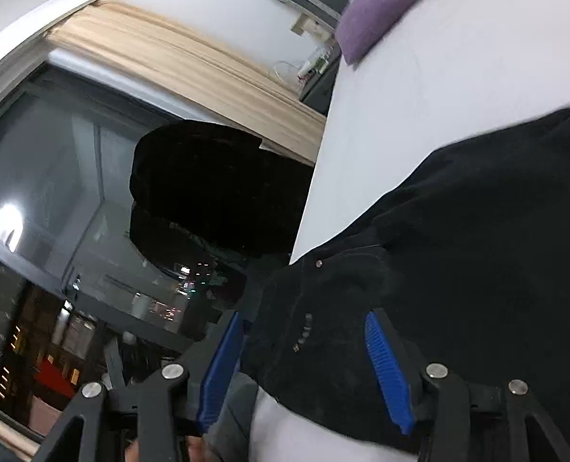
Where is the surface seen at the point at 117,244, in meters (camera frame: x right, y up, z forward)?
(-1.811, -0.134, 2.827)

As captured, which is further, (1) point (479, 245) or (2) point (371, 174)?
(2) point (371, 174)

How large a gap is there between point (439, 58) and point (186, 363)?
542 millimetres

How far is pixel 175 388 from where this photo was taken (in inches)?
2.80

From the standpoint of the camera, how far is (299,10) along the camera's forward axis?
169.0 centimetres

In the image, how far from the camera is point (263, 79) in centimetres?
196.6

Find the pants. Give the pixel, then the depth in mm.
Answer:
(514, 266), 154 mm

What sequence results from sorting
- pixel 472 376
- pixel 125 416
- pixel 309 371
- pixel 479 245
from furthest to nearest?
pixel 309 371, pixel 479 245, pixel 472 376, pixel 125 416

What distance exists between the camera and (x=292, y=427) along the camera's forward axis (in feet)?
0.976

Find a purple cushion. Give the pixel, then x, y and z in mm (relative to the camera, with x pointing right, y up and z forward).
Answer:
(381, 11), at (267, 640, 643)

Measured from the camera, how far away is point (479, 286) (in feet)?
0.527

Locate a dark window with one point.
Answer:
(38, 193)

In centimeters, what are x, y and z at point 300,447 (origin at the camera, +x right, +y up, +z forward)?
(1.4, -24.2, 26.5)

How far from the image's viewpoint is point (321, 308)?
34.4 centimetres

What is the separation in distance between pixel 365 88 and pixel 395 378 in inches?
28.84

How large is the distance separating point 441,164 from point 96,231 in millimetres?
3335

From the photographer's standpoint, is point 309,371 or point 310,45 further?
point 310,45

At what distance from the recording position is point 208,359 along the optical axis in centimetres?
8.6

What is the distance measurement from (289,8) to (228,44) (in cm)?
58.1

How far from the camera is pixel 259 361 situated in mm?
407
